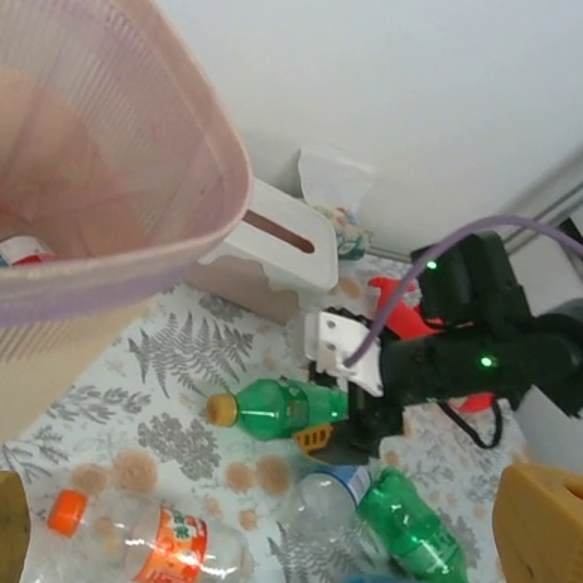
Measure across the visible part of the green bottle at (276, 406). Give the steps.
True span ≈ 5.4 cm
Endpoints: (275, 380), (279, 437)
Span in pixels = √((279 - 275)² + (437 - 380)²) = 57 px
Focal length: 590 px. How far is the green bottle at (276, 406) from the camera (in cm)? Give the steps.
Distance = focal length × true span / span in pixels = 590 × 5.4 / 57 = 55.9 cm
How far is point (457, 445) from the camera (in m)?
0.767
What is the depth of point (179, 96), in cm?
35.1
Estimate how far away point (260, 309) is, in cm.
69.5
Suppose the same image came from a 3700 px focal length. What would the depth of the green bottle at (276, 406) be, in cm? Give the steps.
Distance = focal length × true span / span in pixels = 3700 × 5.4 / 57 = 350.5 cm
